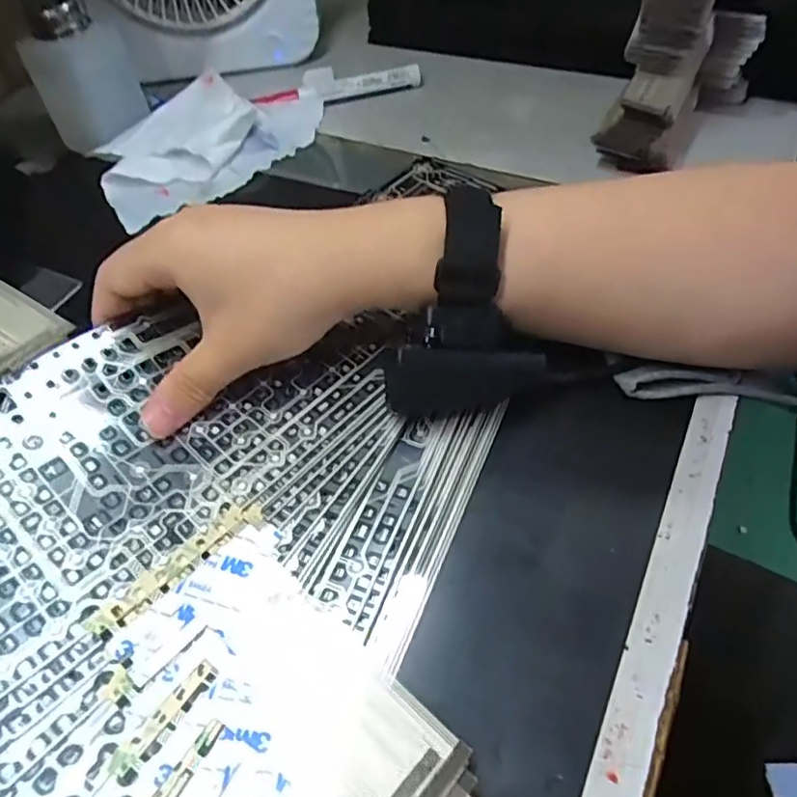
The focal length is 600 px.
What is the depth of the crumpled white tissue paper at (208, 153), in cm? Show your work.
Endpoints: (117, 217), (317, 93)
Actual size ~ 16.7 cm
Apparent size = sqrt((317 - 117)**2 + (217 - 93)**2) = 235 px
Distance = focal length * actual size / apparent size = 600 * 16.7 / 235 = 42.6 cm
